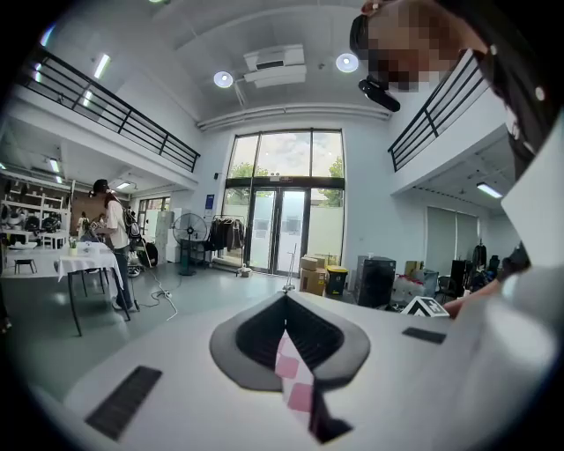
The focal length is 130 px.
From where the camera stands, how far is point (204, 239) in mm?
3394

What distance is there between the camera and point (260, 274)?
3400 millimetres

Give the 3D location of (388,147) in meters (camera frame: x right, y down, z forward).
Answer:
(2.937, -2.165, 2.765)

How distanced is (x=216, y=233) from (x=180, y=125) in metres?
3.710

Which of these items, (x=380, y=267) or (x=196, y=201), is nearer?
(x=380, y=267)

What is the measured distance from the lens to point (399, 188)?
232.6 centimetres

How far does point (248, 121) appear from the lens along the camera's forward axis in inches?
144.59

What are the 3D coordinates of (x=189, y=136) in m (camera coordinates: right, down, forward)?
(-3.120, -3.020, 3.413)

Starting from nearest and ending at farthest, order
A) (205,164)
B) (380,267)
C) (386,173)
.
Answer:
(380,267)
(386,173)
(205,164)

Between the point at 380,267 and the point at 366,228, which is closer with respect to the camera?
the point at 380,267

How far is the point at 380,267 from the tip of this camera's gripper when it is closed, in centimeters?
248.1

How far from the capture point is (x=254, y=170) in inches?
147.61

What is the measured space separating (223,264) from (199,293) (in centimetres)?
163.9

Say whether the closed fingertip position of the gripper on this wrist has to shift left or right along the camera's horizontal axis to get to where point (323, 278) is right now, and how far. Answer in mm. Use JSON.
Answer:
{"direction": "right", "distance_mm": 807}

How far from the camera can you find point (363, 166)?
9.614 ft

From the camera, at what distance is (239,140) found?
4047 mm

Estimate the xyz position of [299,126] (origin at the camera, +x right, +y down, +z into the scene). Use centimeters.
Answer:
(52.7, -303.3, 347.4)

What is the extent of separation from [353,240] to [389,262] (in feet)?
3.701

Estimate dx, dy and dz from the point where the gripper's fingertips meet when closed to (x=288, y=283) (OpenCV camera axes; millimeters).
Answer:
(125, 1087, 2385)

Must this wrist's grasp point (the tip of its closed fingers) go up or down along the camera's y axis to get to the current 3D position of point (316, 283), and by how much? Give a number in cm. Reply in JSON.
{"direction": "down", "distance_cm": 107.8}

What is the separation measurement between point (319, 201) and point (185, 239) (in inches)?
148.51

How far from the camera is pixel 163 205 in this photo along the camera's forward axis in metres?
4.459

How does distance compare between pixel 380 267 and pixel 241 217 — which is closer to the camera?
pixel 380 267

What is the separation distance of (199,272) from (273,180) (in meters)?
3.130

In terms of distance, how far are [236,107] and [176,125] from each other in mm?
2058

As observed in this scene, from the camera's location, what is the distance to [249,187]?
12.181ft

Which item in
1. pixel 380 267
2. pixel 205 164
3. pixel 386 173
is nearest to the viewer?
pixel 380 267
